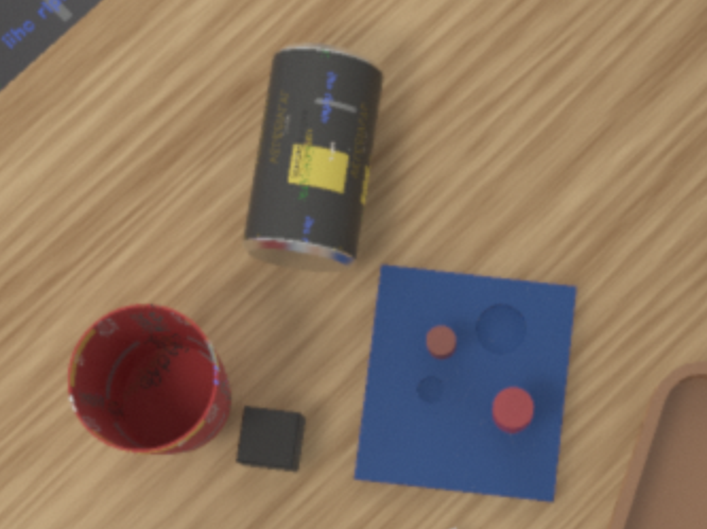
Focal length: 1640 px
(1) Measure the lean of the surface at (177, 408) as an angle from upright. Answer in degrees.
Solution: 90
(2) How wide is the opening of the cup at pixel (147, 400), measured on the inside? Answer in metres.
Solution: 0.077
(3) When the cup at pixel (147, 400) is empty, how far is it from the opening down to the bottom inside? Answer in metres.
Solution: 0.096
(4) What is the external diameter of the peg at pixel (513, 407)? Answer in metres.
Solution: 0.023
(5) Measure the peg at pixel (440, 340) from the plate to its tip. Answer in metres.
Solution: 0.020
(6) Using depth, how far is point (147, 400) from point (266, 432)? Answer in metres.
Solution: 0.081
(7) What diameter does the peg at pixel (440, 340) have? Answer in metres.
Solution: 0.017
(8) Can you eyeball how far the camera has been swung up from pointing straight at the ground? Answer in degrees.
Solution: 12
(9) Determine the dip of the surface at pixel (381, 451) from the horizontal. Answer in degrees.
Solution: 0
